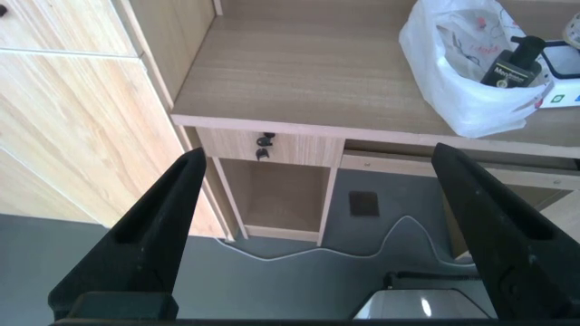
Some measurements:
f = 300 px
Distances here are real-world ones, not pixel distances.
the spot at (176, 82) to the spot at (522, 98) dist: 0.545 metres
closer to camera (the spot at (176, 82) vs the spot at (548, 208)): the spot at (176, 82)
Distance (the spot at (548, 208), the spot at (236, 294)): 0.892 metres
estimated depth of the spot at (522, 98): 0.418 metres
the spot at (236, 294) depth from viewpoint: 1.010 metres
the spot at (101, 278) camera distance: 0.072 metres
